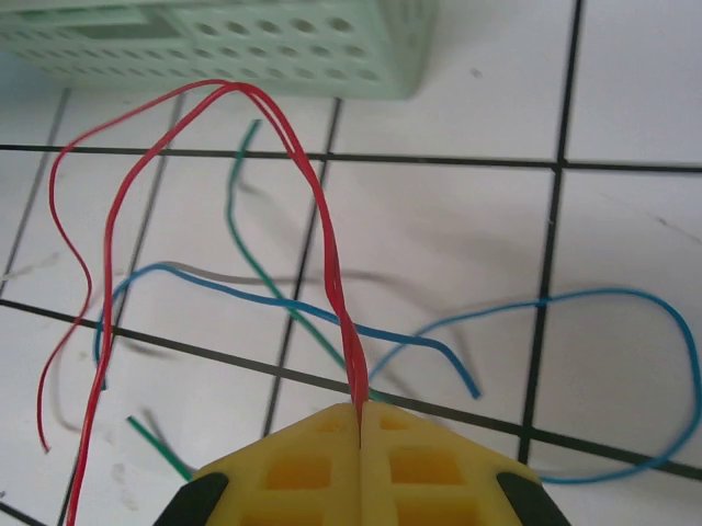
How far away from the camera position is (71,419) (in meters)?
0.220

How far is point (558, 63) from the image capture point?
0.175m

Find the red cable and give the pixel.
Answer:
[332,274]

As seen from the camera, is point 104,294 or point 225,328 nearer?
point 225,328

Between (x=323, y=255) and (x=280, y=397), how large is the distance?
0.063m

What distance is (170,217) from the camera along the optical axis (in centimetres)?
22.7

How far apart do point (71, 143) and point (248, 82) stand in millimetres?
139

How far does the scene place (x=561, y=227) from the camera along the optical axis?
6.33 inches

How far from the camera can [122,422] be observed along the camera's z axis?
20.9 cm

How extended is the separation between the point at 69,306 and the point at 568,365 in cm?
24.9

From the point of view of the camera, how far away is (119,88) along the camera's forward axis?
258 millimetres

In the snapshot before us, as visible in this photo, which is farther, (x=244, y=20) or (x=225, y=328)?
(x=225, y=328)

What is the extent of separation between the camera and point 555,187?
165 millimetres

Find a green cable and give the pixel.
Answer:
(231,219)

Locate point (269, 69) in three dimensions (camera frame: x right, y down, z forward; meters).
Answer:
(-0.036, -0.087, 0.190)

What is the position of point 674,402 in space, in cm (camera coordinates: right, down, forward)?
(10.4, 4.3, 13.8)

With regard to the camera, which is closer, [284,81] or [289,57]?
[289,57]

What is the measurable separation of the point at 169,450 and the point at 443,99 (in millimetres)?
200

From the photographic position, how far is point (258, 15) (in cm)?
15.2
